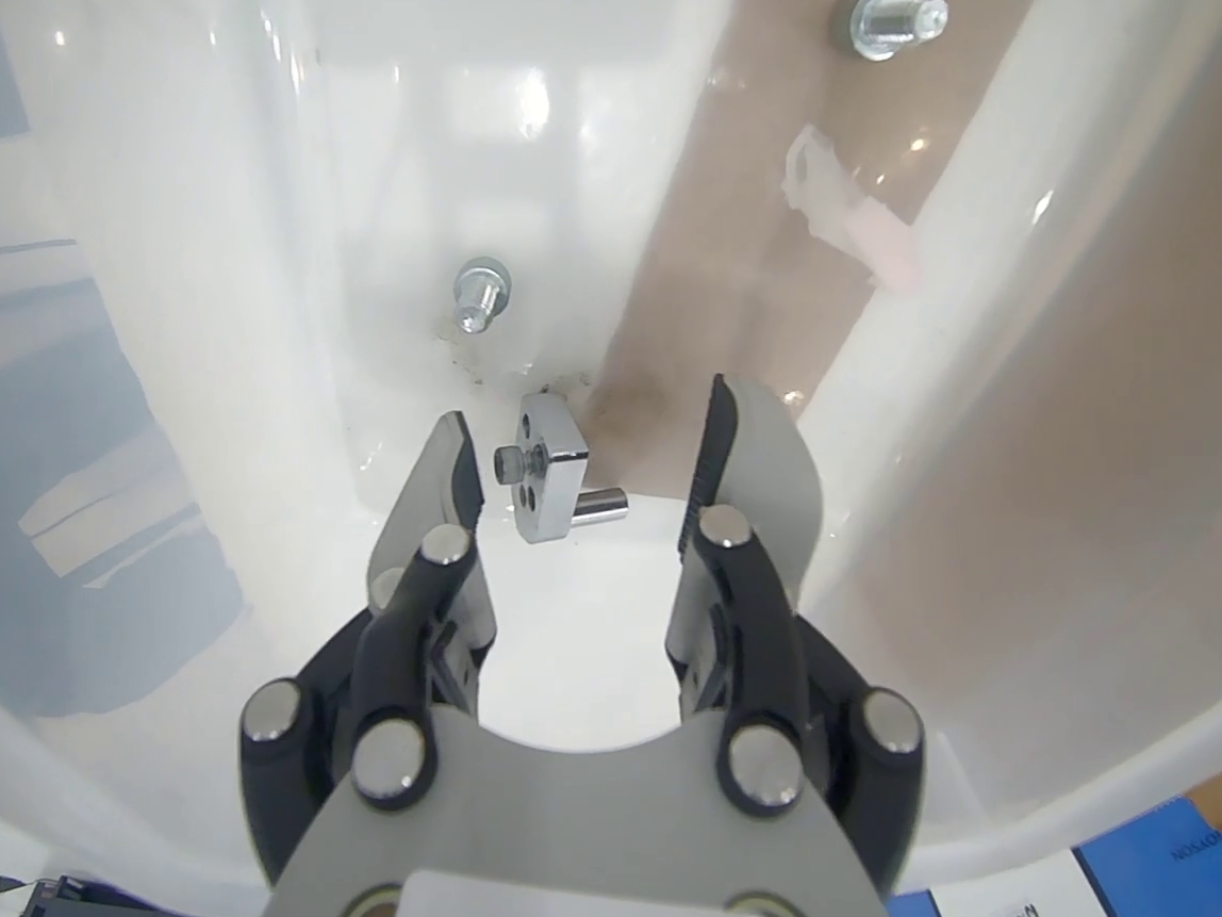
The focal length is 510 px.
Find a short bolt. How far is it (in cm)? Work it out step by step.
Location: (480, 293)
Opposite edges: (482, 257), (482, 331)
Size in the image = 331 - 257 = 74 px
Physical size ≈ 1.7 cm
Distance from the camera = focal length * physical size / size in the image = 510 * 1.7 / 74 = 11.7 cm
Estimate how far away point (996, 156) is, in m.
0.114
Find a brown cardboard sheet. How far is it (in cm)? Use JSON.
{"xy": [757, 196], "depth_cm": 11.6}
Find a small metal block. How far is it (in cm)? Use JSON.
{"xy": [546, 484], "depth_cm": 12.7}
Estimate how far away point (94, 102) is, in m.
0.092
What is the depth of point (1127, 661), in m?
0.104
